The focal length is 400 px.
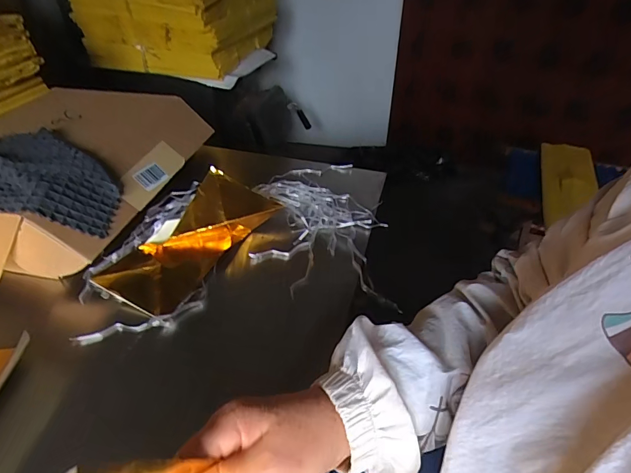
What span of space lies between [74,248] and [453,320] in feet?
1.363

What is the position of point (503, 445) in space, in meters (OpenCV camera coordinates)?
(0.096, 0.106, 0.202)

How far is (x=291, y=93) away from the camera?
1264mm

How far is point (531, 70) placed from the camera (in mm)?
1013

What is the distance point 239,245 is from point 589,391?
1.418 ft

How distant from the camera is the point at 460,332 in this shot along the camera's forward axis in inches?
10.84

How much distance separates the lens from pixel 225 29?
2.960 ft

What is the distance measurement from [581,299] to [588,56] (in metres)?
1.254

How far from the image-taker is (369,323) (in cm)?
30.2

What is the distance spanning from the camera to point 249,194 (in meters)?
0.513

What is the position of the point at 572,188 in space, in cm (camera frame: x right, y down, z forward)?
(55.2, -10.3, 84.9)

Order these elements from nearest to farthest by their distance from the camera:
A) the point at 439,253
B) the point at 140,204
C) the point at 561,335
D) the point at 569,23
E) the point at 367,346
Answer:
the point at 561,335
the point at 367,346
the point at 140,204
the point at 569,23
the point at 439,253

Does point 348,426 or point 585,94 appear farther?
point 585,94

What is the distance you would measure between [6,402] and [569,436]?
1.520 ft

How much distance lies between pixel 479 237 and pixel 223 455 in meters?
1.080

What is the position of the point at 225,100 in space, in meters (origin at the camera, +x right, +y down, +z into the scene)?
(-0.212, -0.320, 0.945)

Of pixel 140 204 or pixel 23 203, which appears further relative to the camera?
pixel 140 204

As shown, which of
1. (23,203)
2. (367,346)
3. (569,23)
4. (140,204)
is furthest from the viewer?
(569,23)

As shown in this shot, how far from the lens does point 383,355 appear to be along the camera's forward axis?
0.888 ft

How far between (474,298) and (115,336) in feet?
1.224

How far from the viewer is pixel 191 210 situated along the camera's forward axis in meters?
0.501

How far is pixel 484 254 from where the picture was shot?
3.858 feet

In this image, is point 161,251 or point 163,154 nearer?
point 161,251
